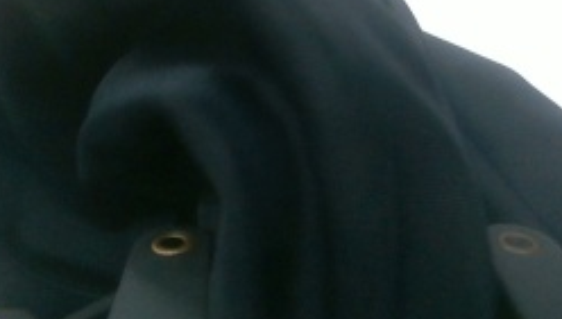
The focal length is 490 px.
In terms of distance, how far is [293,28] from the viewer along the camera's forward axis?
84mm

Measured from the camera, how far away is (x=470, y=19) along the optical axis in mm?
191

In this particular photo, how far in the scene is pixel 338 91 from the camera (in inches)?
3.33

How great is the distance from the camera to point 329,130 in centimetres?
8.2

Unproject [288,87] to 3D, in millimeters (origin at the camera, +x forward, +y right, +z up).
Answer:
(84, 1, 12)

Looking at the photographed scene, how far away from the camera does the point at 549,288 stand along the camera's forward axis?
7.0 centimetres

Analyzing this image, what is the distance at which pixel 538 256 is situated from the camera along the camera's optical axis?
3.01 inches

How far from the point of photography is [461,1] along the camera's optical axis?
0.197 metres

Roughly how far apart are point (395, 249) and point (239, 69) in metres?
0.040

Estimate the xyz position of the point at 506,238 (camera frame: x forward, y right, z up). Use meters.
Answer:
(0.081, 0.036, -0.013)

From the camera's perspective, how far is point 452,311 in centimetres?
7.5

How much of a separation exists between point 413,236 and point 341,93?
0.087 ft

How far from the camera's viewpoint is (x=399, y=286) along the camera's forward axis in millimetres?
78

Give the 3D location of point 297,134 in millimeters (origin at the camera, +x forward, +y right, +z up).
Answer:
(83, 3, 4)

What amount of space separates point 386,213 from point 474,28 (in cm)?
13.6
